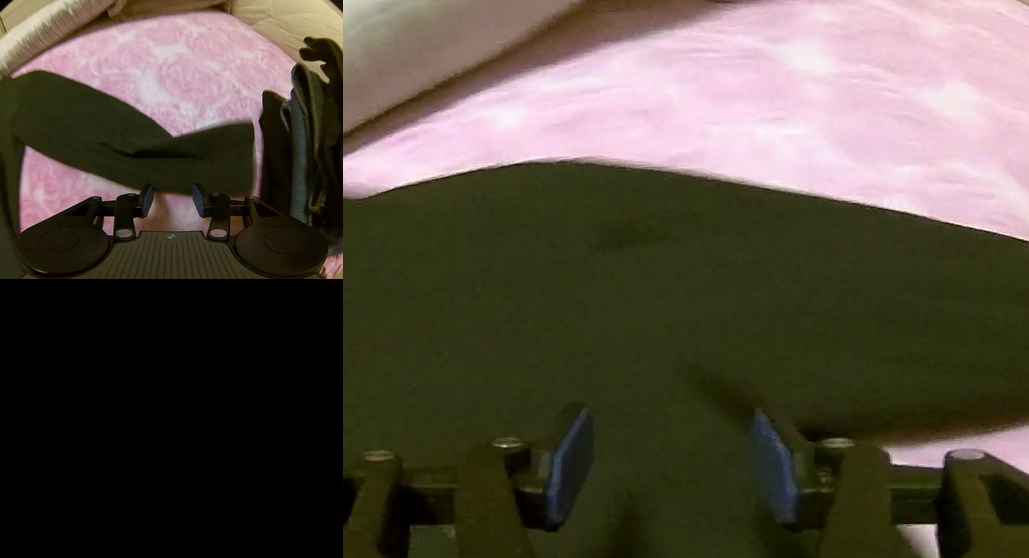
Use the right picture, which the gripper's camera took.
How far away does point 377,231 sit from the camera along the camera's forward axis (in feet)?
0.873

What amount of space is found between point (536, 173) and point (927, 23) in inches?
16.66

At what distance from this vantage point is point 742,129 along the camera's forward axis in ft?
1.169

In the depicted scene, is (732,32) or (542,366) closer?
(542,366)

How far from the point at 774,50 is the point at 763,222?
210 millimetres

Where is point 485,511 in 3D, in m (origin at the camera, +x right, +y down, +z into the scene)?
(-0.028, 0.033, 0.076)

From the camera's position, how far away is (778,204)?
0.298m

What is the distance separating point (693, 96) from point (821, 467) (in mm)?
318

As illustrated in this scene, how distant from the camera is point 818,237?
0.284 m

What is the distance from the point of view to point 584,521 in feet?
0.623

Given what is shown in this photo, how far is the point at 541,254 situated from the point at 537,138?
102 mm

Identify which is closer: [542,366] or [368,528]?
[368,528]

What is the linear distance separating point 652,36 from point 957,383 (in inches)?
13.10

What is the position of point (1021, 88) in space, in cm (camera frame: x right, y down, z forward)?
(29.6, -16.9, 44.5)

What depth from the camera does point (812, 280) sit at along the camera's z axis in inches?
10.53

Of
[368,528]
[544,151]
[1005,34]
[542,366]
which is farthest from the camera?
[1005,34]

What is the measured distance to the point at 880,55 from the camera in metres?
0.445

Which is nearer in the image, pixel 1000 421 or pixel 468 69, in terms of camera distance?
pixel 1000 421

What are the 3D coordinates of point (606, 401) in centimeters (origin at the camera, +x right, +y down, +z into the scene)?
(-3.1, 4.7, 22.2)

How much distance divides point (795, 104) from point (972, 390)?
0.227m

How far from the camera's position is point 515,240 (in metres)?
0.271

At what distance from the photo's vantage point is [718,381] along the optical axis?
23.1cm

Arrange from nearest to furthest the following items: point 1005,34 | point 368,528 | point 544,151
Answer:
point 368,528 → point 544,151 → point 1005,34
